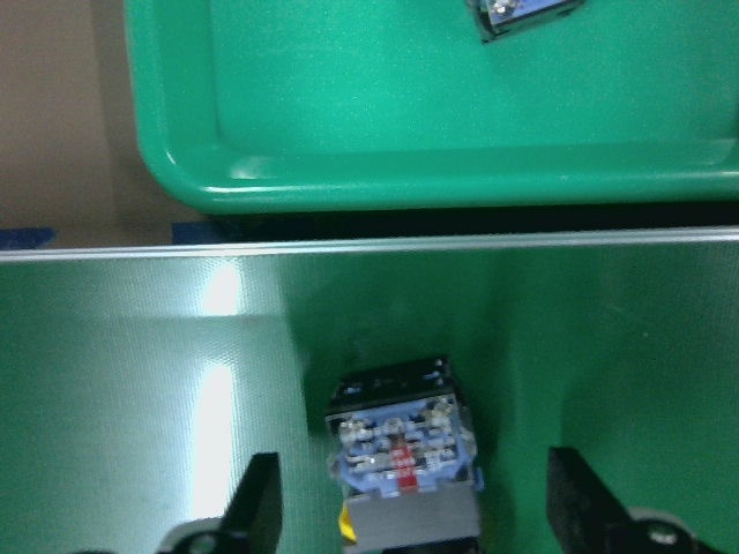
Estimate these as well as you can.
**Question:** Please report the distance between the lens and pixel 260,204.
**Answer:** Depth: 19.5 centimeters.

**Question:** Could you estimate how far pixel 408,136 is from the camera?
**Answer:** Estimated at 20.8 centimeters.

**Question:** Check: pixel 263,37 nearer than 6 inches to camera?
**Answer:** No

